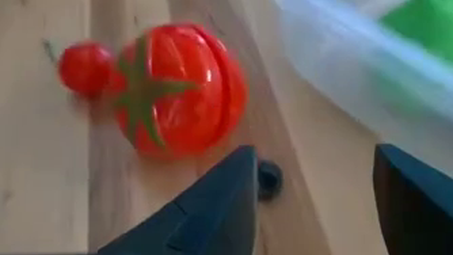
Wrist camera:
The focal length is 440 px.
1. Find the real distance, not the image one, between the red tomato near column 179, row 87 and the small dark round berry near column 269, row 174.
2.0 inches
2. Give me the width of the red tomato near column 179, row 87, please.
2.0 inches
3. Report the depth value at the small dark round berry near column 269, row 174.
7.0 inches
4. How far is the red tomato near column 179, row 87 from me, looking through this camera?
6.3 inches
